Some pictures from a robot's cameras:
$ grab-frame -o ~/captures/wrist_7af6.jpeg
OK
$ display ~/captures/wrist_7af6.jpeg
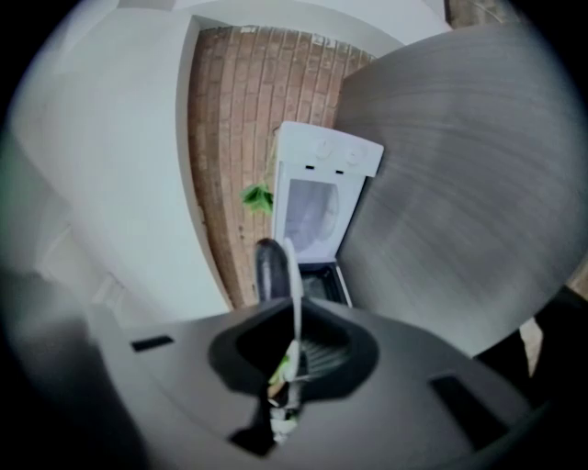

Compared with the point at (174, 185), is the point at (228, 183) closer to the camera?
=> nope
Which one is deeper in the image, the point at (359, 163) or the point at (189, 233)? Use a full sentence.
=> Of the point at (189, 233) and the point at (359, 163), the one sitting further away is the point at (189, 233).
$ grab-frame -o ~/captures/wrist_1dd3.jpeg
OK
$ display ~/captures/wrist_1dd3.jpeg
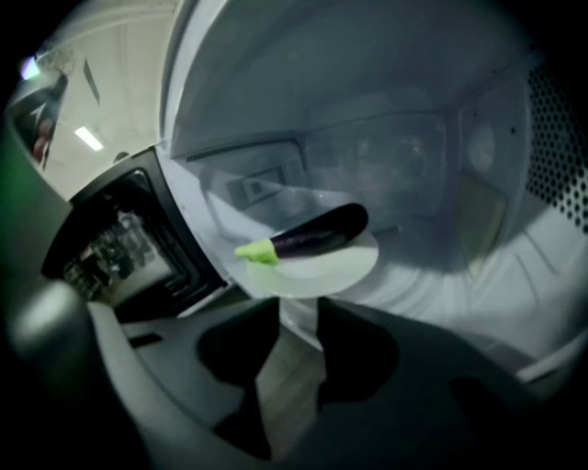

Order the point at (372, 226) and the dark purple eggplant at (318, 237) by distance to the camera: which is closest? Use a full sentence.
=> Looking at the point at (372, 226) and the dark purple eggplant at (318, 237), the camera sits closer to the dark purple eggplant at (318, 237).
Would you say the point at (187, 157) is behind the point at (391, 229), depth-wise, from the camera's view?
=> nope
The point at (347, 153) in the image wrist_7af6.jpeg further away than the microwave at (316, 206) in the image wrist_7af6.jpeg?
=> nope
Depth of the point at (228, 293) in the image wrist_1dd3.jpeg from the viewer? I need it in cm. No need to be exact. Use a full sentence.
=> The point at (228, 293) in the image wrist_1dd3.jpeg is at a depth of 21 cm.
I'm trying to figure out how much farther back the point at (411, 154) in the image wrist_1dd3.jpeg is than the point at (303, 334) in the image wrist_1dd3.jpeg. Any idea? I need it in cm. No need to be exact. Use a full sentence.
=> Relative to the point at (303, 334) in the image wrist_1dd3.jpeg, the point at (411, 154) in the image wrist_1dd3.jpeg is further back by 4 cm.
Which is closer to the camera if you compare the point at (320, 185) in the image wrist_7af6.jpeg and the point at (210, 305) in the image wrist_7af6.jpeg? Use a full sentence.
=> Measured from the camera, the closer of the point at (320, 185) in the image wrist_7af6.jpeg and the point at (210, 305) in the image wrist_7af6.jpeg is the point at (320, 185) in the image wrist_7af6.jpeg.
